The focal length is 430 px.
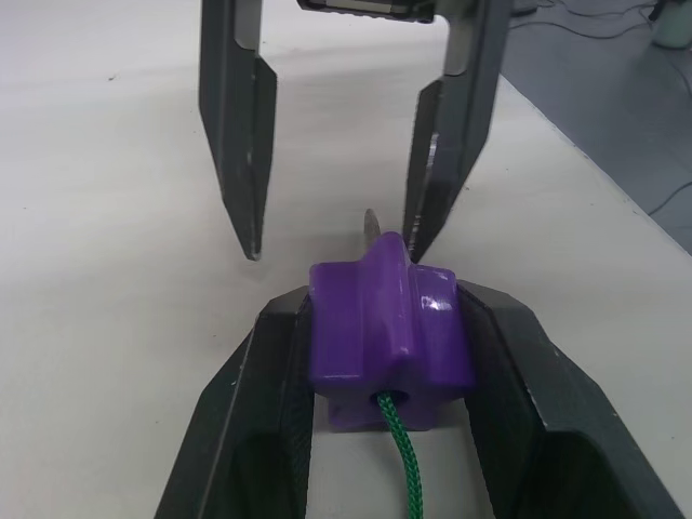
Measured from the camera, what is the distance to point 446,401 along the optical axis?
0.268 ft

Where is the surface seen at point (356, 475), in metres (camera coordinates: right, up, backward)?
(0.002, -0.044, -0.087)

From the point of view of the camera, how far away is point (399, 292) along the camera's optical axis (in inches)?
3.06

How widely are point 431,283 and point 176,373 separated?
6.5cm

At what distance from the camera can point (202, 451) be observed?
0.193 ft

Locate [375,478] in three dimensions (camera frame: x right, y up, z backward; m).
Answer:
(0.006, -0.045, -0.087)

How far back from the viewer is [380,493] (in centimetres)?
8.5

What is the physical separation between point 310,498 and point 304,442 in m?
0.017

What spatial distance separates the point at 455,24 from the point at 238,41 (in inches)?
2.06

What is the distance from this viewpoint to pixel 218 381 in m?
0.068

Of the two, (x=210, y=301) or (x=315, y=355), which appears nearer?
(x=315, y=355)

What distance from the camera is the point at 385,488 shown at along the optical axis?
0.086 metres

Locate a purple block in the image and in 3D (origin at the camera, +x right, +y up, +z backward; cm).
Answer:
(389,336), at (0.8, -1.3, -7.2)

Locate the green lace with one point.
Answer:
(410,460)

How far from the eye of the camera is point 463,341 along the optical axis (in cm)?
8.1

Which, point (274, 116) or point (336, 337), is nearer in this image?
point (336, 337)

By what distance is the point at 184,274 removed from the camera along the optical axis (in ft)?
0.414
